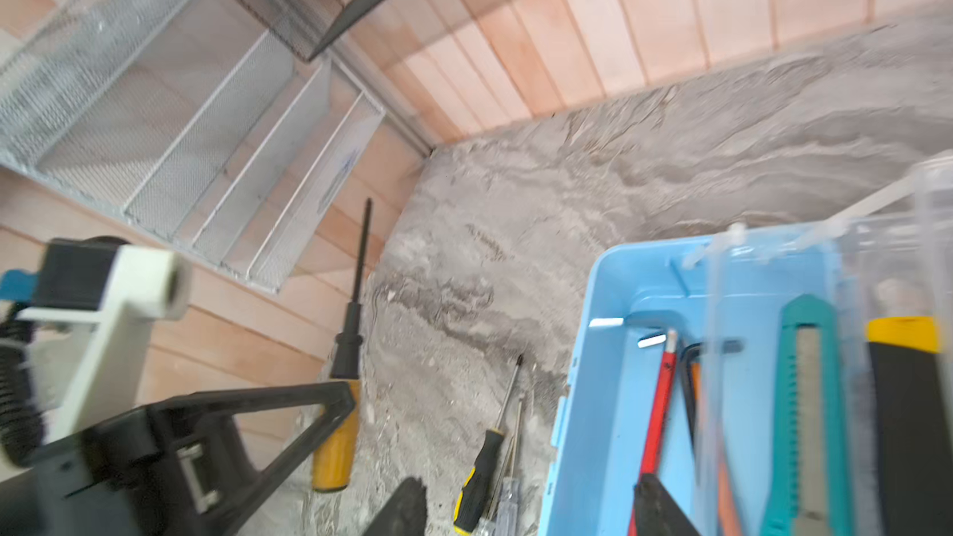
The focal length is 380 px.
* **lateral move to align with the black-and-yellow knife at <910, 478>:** 15.2 cm to the right
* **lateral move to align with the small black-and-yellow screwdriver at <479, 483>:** 3.5 cm to the left
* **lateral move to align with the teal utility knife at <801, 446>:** 13.1 cm to the right
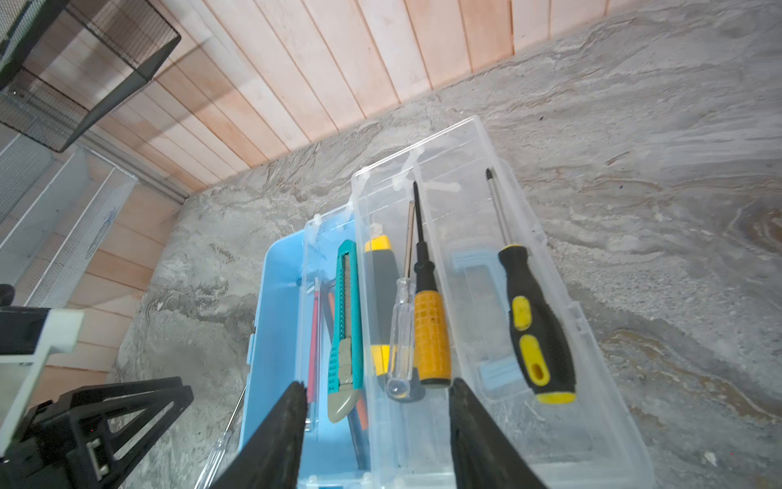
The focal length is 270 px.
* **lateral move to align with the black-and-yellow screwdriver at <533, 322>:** 8.9 cm to the right
